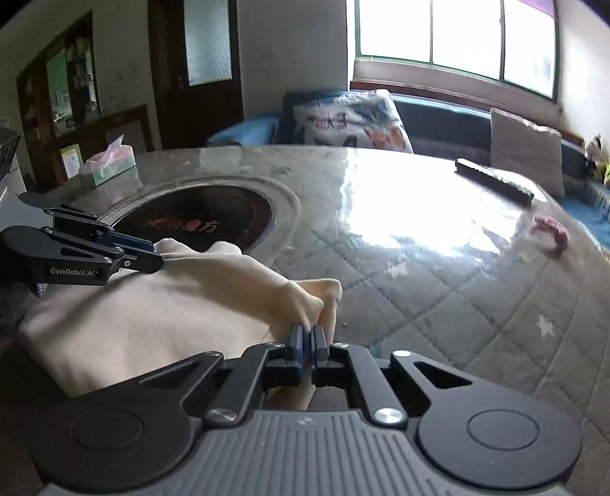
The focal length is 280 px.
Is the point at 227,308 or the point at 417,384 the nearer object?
the point at 417,384

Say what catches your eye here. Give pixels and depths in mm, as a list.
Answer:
- tissue box (111, 162): 474 mm
- cloth (171, 312): 157 mm

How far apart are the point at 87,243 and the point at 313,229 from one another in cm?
21.4

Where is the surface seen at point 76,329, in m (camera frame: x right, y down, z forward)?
(-0.166, 0.046, 0.151)

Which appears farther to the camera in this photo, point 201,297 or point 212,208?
point 212,208

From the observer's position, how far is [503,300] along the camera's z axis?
0.200 m

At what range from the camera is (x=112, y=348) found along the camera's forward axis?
0.134 metres

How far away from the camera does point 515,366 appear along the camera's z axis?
0.487 ft

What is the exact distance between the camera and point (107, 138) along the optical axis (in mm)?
2226

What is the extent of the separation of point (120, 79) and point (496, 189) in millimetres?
3058

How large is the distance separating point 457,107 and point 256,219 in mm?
1908

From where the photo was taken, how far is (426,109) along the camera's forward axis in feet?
4.800

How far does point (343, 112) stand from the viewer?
142.8cm

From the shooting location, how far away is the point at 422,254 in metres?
0.253

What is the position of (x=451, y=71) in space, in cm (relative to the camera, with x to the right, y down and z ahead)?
(126.1, -168.3, 177.1)

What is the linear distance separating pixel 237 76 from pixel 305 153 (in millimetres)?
1820

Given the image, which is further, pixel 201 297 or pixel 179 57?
pixel 179 57

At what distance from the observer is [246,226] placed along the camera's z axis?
12.16 inches
